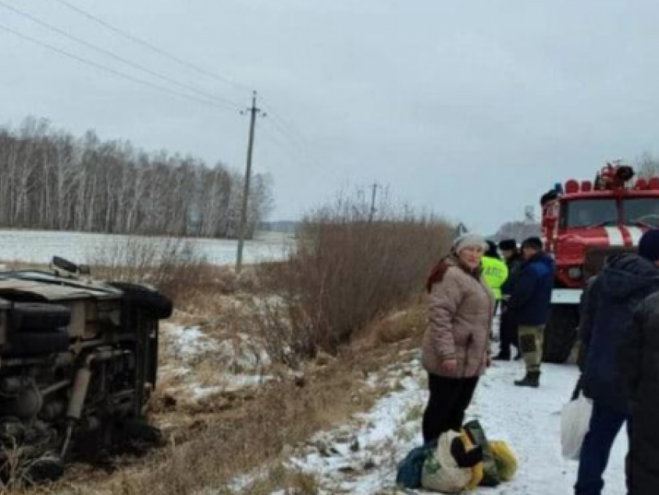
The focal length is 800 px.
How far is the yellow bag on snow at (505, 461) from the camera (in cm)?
555.1
